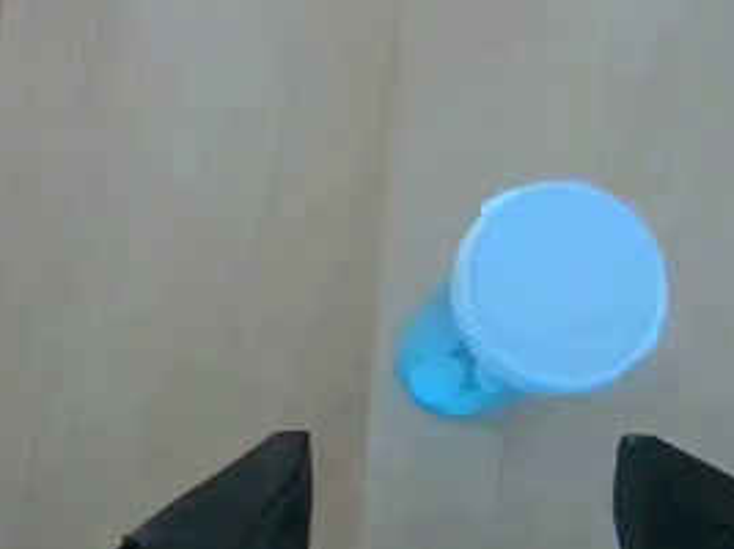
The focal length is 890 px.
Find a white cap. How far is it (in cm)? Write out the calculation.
Pixel: (562, 273)
Edges: (452, 288), (666, 288)
Apparent size = 666 - 452 = 214 px
Physical size ~ 2.7 cm
Distance = focal length * physical size / apparent size = 890 * 2.7 / 214 = 11.2 cm
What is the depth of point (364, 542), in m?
0.17
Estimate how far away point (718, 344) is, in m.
0.19
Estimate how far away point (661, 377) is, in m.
0.18
